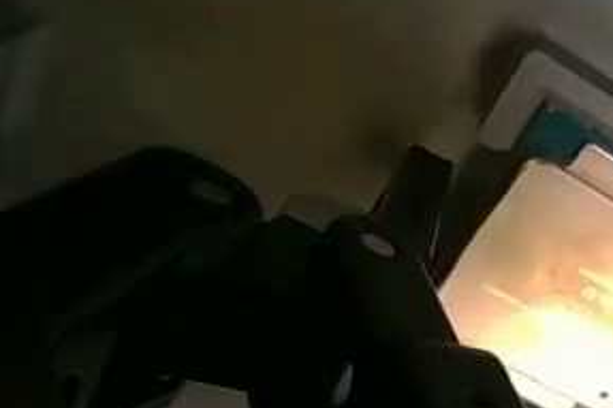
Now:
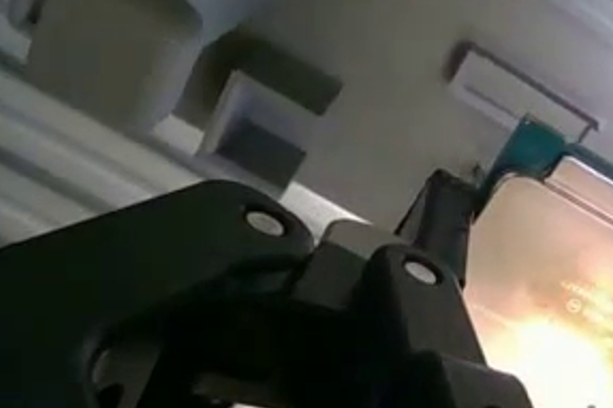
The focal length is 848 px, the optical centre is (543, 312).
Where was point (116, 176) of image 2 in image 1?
out of view
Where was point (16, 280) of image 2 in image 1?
on the gripper
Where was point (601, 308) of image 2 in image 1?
moved
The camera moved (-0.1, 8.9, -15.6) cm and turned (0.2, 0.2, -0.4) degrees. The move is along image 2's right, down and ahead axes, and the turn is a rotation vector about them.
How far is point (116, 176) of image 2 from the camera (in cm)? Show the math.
Match in image 1: out of view, so can't triangulate
Estimated depth ≈ 34.8 cm
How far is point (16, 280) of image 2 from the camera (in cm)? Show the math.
Match in image 1: it moves with the camera, so can't triangulate
Estimated depth ≈ 7.7 cm
